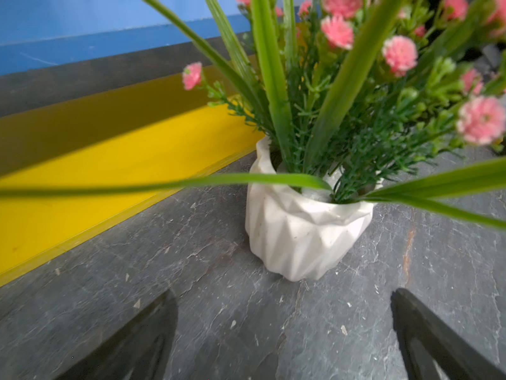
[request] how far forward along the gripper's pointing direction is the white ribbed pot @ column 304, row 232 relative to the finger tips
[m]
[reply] 0.034
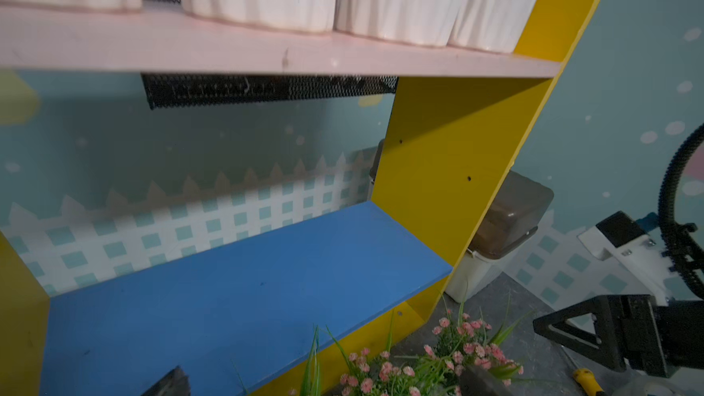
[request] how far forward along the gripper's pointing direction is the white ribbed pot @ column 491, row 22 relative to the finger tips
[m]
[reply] 0.207
